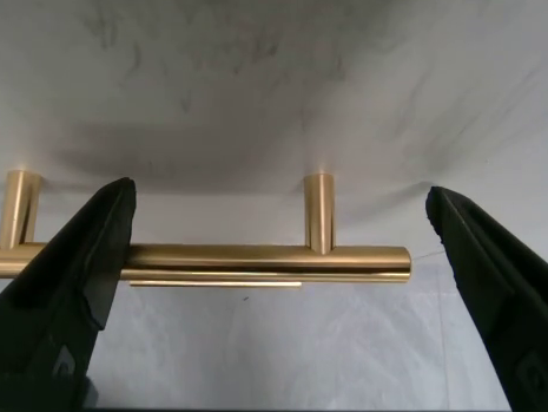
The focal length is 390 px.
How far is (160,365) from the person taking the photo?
49.3 centimetres

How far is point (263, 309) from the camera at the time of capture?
20.60 inches

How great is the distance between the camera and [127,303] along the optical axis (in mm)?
505

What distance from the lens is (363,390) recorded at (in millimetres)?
509

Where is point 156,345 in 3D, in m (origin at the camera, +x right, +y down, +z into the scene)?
(-0.155, 0.183, 0.498)

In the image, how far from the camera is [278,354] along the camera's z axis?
511 millimetres

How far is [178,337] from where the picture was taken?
1.653 feet

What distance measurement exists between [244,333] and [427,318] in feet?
0.837

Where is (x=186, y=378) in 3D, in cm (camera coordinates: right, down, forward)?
(-11.3, 22.3, 49.2)

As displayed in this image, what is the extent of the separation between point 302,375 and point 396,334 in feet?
0.465

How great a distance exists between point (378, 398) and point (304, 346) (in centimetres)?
11.6

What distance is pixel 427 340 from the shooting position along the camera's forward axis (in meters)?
0.538

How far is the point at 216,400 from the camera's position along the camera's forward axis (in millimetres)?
490

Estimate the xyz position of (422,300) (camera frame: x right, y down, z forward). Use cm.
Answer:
(20.8, 13.3, 55.1)

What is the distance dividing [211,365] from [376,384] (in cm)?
21.9

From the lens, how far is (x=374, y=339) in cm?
53.0

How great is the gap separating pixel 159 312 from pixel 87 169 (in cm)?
38.9

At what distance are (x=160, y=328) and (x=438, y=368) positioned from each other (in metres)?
0.378
